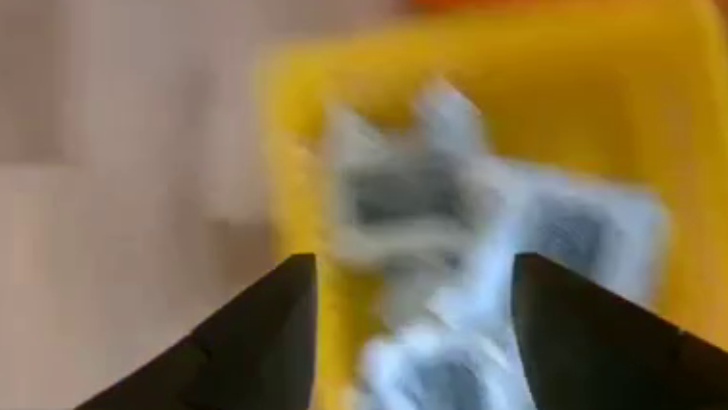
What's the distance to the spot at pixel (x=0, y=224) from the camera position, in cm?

Roughly 19.4 cm.

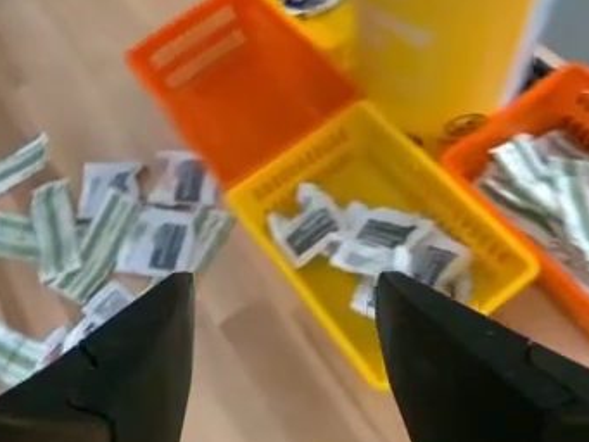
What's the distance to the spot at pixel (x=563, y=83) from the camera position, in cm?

Roughly 36.7 cm.

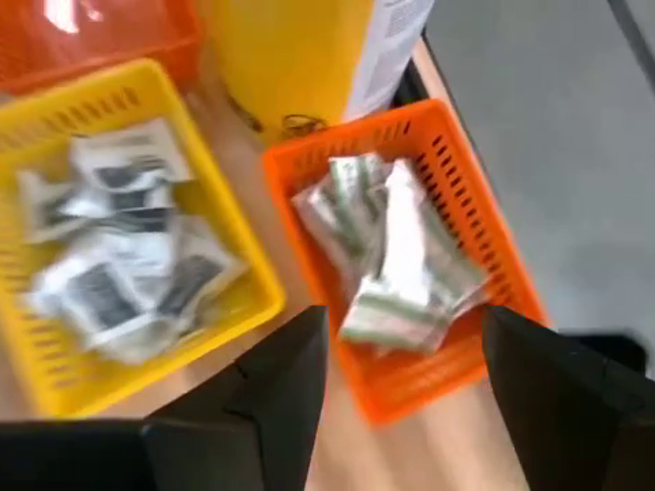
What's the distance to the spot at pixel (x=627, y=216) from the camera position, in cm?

Roughly 126.3 cm.

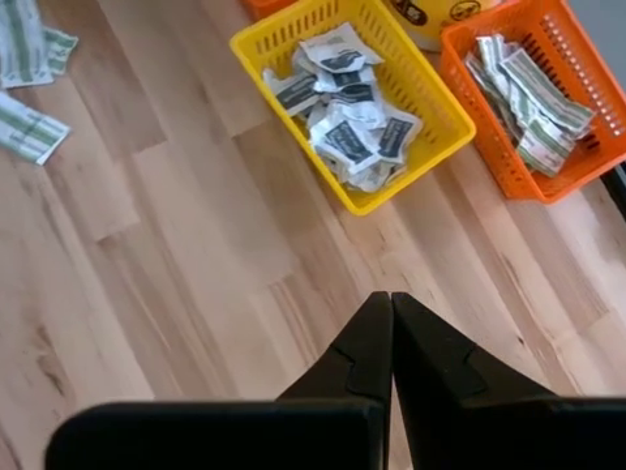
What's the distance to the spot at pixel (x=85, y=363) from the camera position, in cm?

Roughly 30.9 cm.

